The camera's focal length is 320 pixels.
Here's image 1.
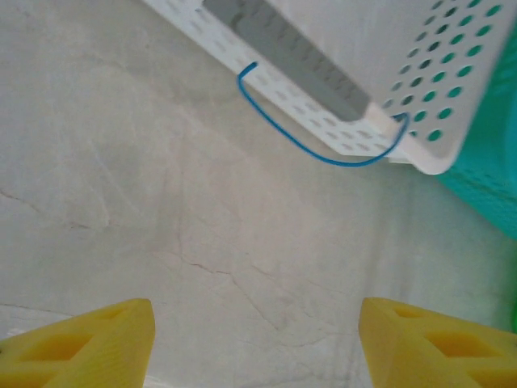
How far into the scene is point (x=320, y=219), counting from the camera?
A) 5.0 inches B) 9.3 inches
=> B
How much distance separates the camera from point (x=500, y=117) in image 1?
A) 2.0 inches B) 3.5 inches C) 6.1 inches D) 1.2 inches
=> C
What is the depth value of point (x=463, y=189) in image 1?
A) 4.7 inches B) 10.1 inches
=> B
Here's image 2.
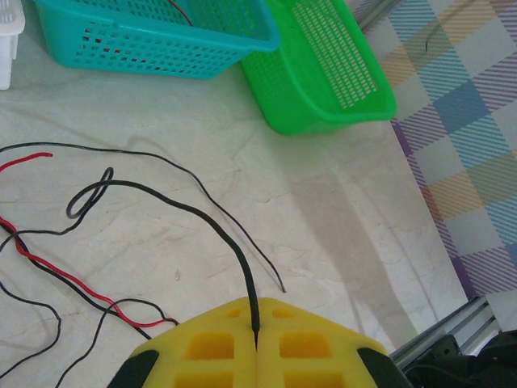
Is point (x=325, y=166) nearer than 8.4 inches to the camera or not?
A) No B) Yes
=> A
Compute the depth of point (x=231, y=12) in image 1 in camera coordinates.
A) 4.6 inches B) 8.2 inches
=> A
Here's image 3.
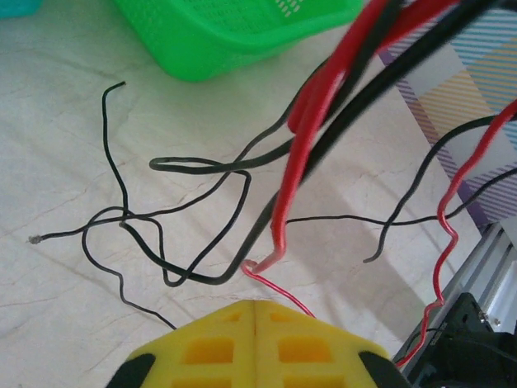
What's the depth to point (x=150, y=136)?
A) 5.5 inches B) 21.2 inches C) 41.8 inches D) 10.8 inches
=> D
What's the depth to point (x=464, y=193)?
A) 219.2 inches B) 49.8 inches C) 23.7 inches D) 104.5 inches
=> C
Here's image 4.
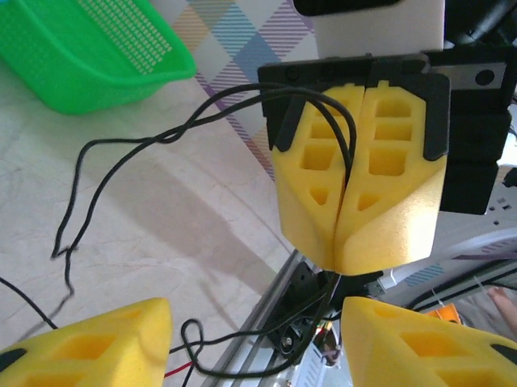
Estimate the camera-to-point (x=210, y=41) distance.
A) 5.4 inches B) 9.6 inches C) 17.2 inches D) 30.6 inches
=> D
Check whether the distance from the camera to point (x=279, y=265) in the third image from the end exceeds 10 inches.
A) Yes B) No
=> A
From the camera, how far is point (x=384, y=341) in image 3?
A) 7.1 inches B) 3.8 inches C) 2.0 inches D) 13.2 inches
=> D
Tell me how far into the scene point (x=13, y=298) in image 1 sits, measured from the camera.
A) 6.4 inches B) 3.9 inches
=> A
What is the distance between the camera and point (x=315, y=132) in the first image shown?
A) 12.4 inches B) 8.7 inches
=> B
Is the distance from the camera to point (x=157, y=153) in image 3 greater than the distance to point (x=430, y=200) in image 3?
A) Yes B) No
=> B
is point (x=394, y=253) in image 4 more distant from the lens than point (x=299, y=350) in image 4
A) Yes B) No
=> B
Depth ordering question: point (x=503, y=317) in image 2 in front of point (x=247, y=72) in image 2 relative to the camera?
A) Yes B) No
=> B
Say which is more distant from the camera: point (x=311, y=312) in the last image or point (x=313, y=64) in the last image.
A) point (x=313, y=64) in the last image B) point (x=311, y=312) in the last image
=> B
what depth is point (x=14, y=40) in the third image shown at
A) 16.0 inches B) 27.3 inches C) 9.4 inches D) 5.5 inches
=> C
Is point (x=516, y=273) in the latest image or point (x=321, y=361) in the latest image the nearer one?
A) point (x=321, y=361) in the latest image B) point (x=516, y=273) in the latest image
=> A
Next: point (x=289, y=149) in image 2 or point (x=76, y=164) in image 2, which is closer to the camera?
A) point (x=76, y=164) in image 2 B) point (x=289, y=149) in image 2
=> A
